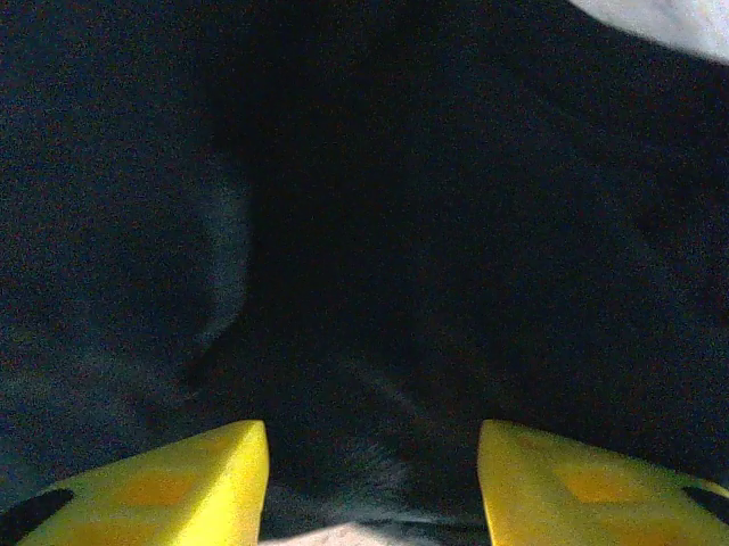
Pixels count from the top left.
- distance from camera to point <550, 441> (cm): 7.8
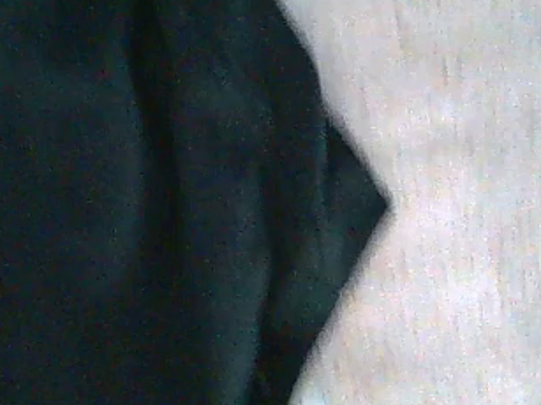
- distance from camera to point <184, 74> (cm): 30.6
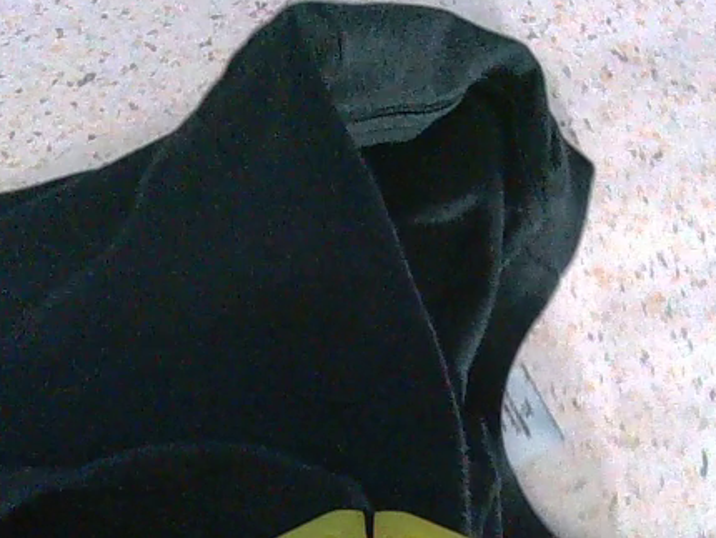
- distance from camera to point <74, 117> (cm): 23.8
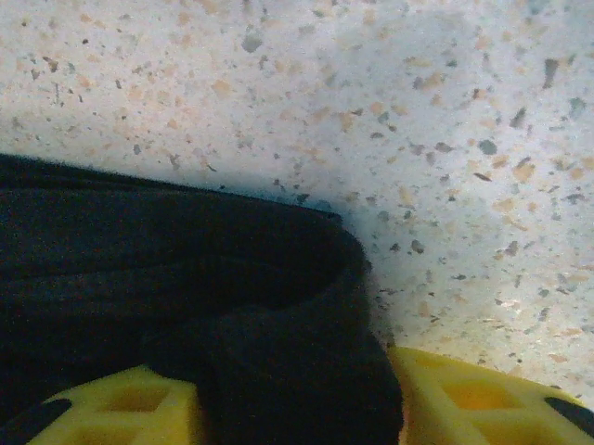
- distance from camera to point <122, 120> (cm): 8.4
